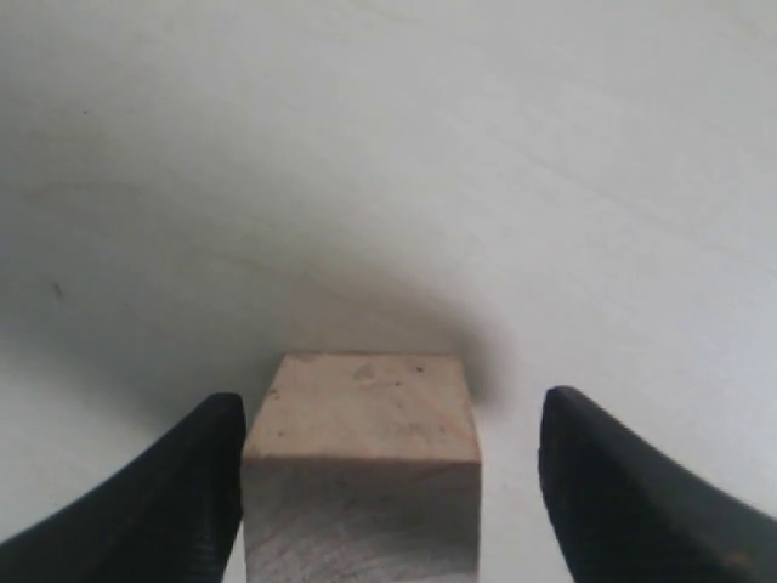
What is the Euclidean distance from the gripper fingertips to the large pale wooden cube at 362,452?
The gap is 0.026 meters.

